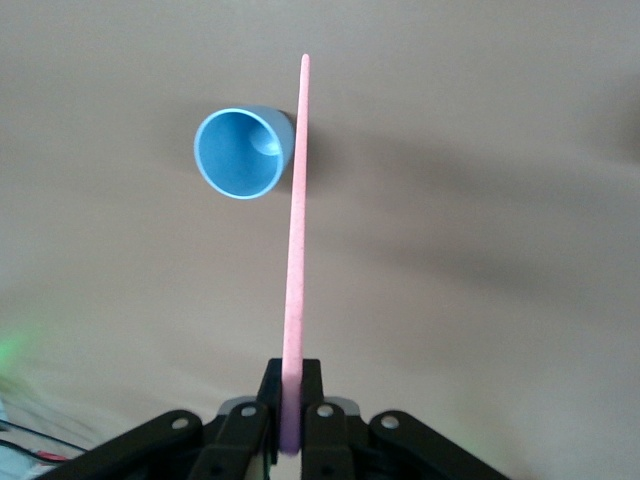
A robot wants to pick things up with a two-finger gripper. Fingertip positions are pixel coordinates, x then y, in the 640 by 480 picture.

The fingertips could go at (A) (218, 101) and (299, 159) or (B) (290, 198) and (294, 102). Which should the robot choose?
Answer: A

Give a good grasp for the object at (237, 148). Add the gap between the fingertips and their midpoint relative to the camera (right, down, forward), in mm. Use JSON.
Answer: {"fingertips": [[216, 106], [274, 189]], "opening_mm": 90, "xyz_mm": [-70, -85, 357]}

